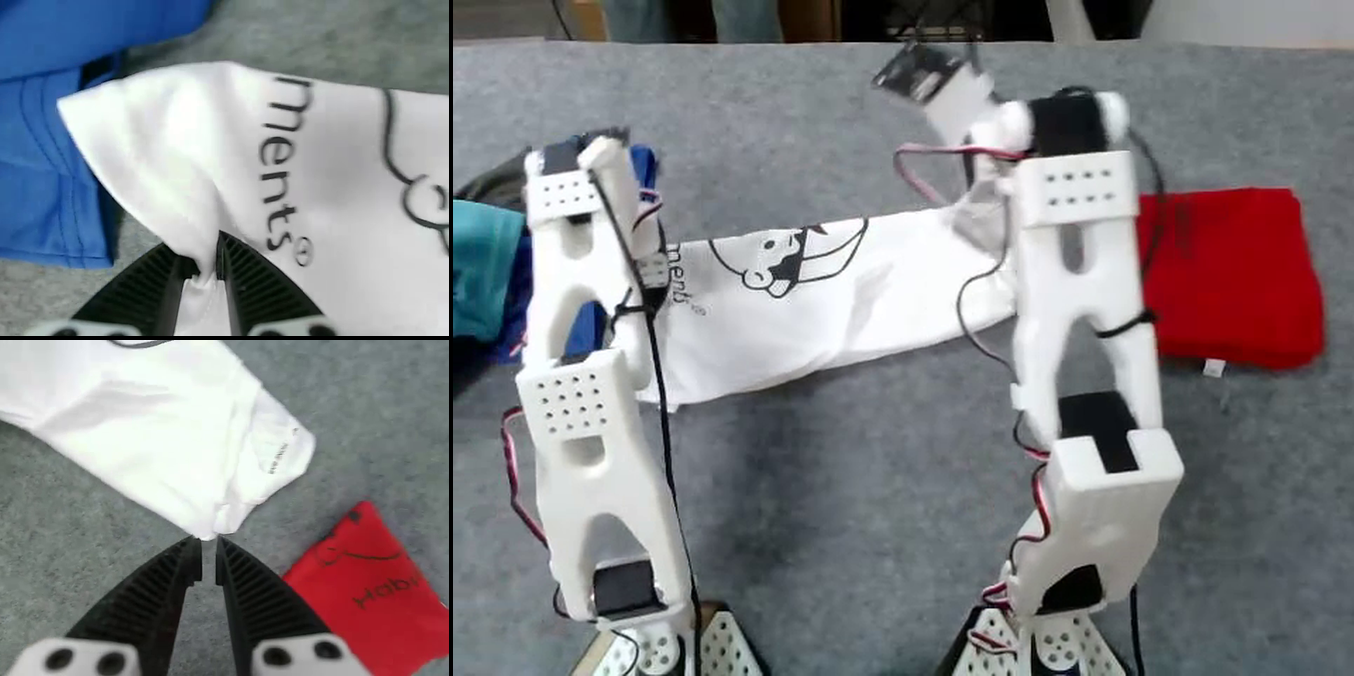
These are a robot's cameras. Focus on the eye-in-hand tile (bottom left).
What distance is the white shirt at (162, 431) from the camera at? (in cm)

Maybe 23.1 cm.

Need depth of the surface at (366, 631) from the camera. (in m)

It's 0.291 m away.

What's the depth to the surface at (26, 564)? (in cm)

It's about 24.0 cm away.

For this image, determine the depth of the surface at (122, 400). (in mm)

Maybe 220 mm.

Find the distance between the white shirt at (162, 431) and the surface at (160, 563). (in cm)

I get 13.9 cm.

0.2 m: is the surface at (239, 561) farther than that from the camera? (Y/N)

N.

